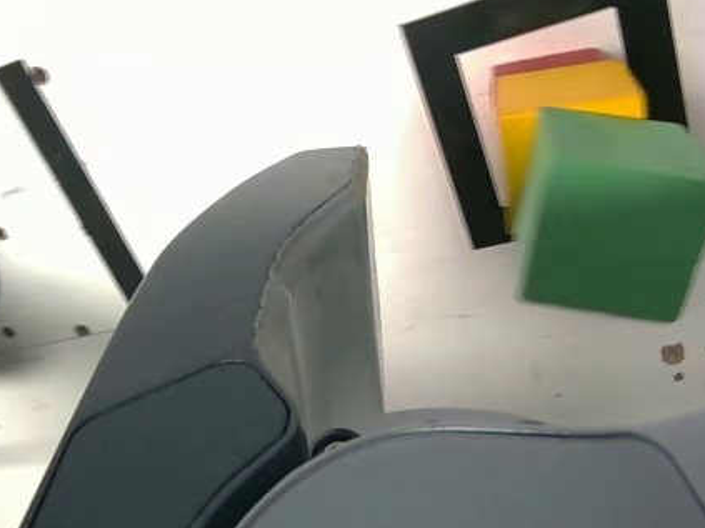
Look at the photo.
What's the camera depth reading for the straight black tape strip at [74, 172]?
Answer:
The camera sees the straight black tape strip at [74, 172] at a depth of 0.321 m.
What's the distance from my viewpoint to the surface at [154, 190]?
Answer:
Measured from the camera, the surface at [154, 190] is 0.317 m away.
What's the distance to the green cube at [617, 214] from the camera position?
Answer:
The scene depth at the green cube at [617, 214] is 0.150 m.
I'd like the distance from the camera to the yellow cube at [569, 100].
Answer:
The estimated depth of the yellow cube at [569, 100] from the camera is 0.182 m.
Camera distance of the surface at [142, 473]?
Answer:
The surface at [142, 473] has a depth from the camera of 0.066 m.
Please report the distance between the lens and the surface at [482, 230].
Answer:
The surface at [482, 230] sits 0.293 m from the camera.
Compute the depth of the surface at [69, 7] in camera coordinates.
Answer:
The surface at [69, 7] has a depth from the camera of 0.277 m.
